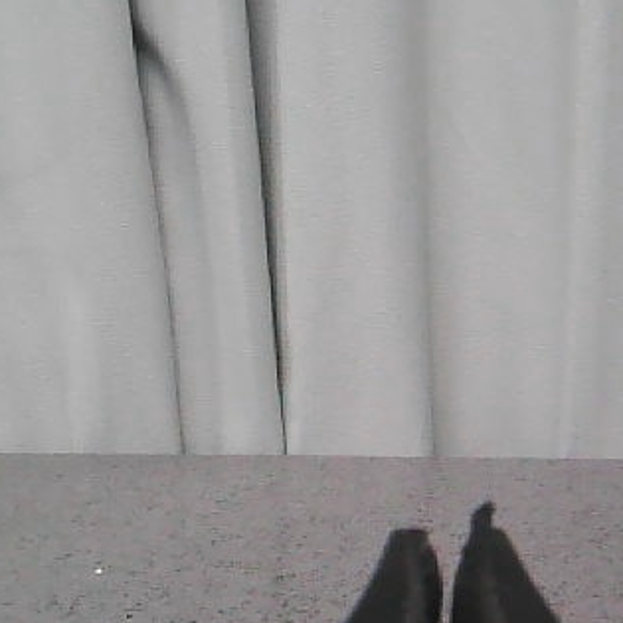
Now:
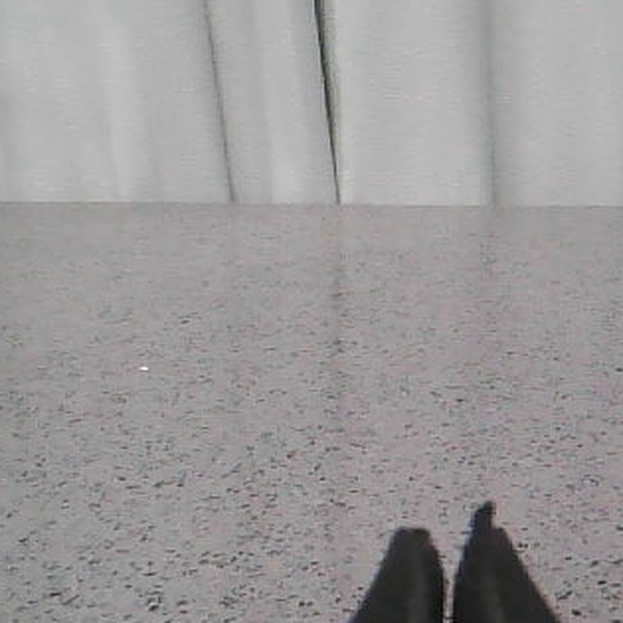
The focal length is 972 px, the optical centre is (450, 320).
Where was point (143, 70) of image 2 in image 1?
[104, 332]
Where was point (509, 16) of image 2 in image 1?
[448, 283]
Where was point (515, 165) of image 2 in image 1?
[454, 414]
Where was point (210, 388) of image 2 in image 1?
out of view
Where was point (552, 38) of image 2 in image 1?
[488, 303]
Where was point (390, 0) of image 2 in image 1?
[339, 274]
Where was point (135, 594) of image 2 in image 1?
out of view
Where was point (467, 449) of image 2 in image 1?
out of view
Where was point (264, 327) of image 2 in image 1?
[206, 621]
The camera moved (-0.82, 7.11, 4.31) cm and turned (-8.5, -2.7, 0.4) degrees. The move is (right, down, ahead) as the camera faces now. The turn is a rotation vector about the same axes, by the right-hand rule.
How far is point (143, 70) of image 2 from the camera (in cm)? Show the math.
In image 1: (104, 332)
Lens distortion: small
Corrected for the turn = (104, 332) rotated by (8.5, 2.7, -0.4) degrees = (152, 190)
Disparity in y = 190 - 70 = 120 px
Pixels from centre = 190 - 320 = -130 px
Depth = (focal length * move down - pixels from centre * move ahead) / disparity = (972 * 7.11 - (-130) * 4.31) / 120 = (6910.92 - (-560.3)) / 120 = 7471.22 / 120 = 62.3 cm
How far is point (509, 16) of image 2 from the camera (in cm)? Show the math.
In image 1: (448, 283)
Lens distortion: small
Corrected for the turn = (448, 283) rotated by (8.5, 2.7, -0.4) degrees = (493, 136)
Disparity in y = 136 - 16 = 120 px
Pixels from centre = 136 - 320 = -184 px
Depth = (focal length * move down - pixels from centre * move ahead) / disparity = (972 * 7.11 - (-184) * 4.31) / 120 = (6910.92 - (-793.04)) / 120 = 7703.96 / 120 = 64.2 cm
